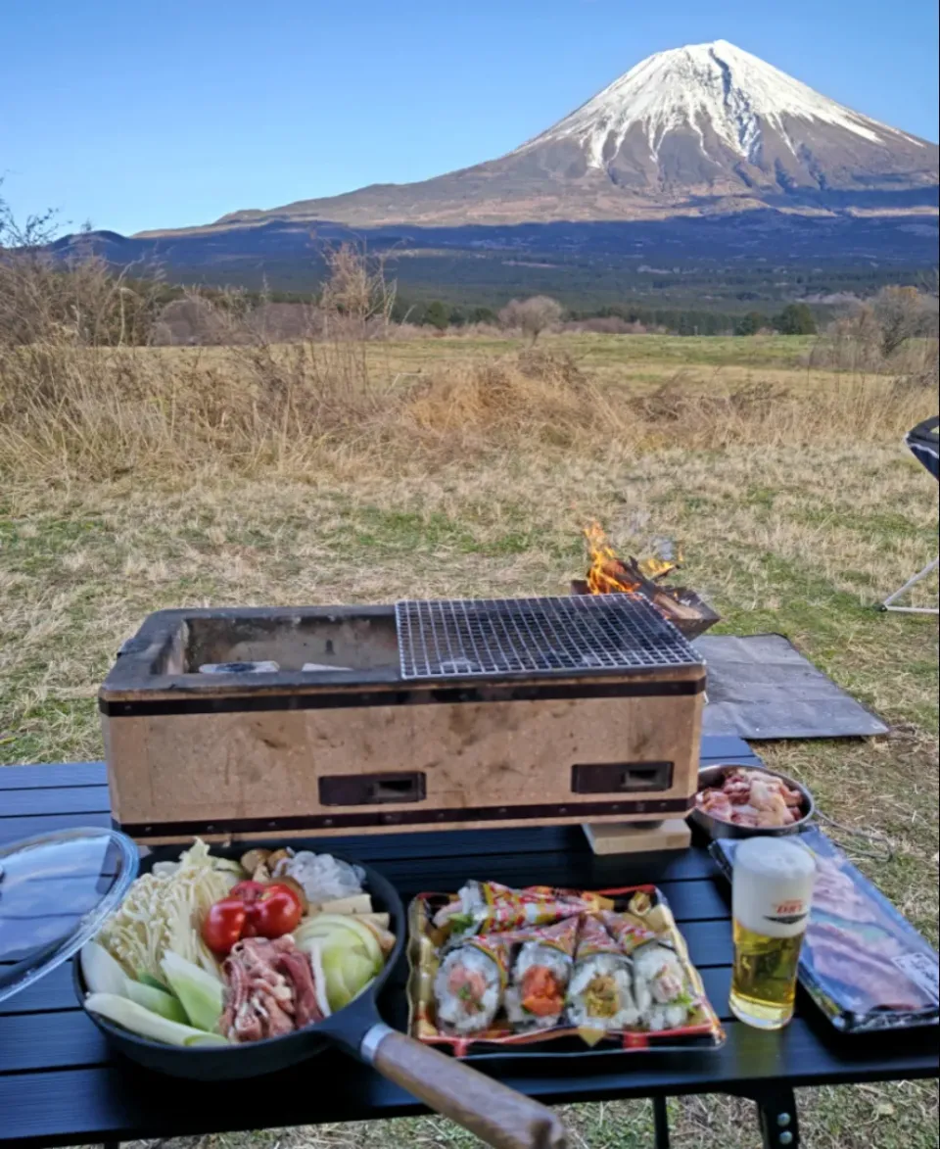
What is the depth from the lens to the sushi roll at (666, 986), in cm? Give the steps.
Edges: (655, 941), (669, 1029)
True span across the line of sight ~ 7.7 cm
Span in the image = sqrt((669 - 655)**2 + (1029 - 941)**2) = 89 px
Focal length ~ 910 px
Depth = focal length * true span / span in the image = 910 * 7.7 / 89 = 78.7 cm
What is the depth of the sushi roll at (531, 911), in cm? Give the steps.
Edges: (440, 907), (610, 907)
True span across the line of sight ~ 16.7 cm
Span in the image = 610 - 440 = 170 px
Depth = focal length * true span / span in the image = 910 * 16.7 / 170 = 89.4 cm
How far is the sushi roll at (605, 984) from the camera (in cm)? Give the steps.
Edges: (587, 914), (602, 1036)
True span across the line of sight ~ 10.6 cm
Span in the image = sqrt((602 - 587)**2 + (1036 - 914)**2) = 123 px
Depth = focal length * true span / span in the image = 910 * 10.6 / 123 = 78.4 cm
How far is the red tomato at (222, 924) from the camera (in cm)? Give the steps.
Edges: (225, 898), (225, 956)
True span across the line of sight ~ 5.2 cm
Span in the image = 956 - 898 = 58 px
Depth = focal length * true span / span in the image = 910 * 5.2 / 58 = 81.6 cm
